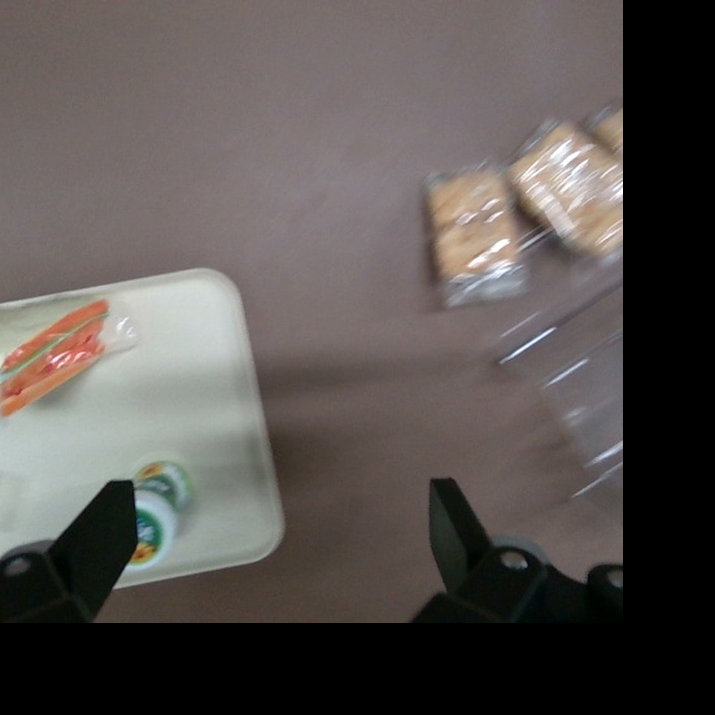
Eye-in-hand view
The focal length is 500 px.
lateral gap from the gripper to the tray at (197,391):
98 mm left.
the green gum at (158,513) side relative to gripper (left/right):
Left.
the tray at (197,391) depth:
441 mm.
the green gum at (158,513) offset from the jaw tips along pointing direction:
191 mm.
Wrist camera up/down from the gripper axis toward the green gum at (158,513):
Down.
